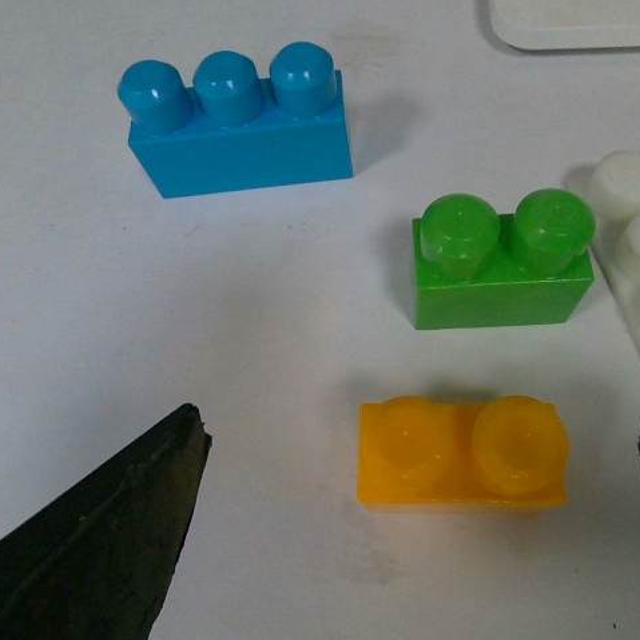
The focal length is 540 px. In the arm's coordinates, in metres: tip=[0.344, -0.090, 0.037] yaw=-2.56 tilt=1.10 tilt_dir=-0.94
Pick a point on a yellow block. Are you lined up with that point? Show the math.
Yellow block: at (464, 453)
Going straight down, the gripper lands at: (415, 511)
Offset right in the picture ~ 0.014 m
Offset up in the picture ~ 0.015 m
Picture right, in the arm's axes = (cos(yaw), sin(yaw)) = (cos(-2.56), sin(-2.56)) = (-0.836, -0.549)
Picture up, in the arm's axes = (-sin(yaw), cos(yaw)) = (0.549, -0.836)
Move = offset right * picture right + offset up * picture up = 0.014 * (-0.836, -0.549) + 0.015 * (0.549, -0.836) = (-0.003, -0.020) m
New position = tip + move = (0.344, -0.090) + (-0.003, -0.020) = (0.341, -0.110) m
Distance to move = sqrt((-0.003)**2 + (-0.020)**2) = 0.02022 m
Lined up (within 0.02 m)? 0.02022 >= 0.02, so no
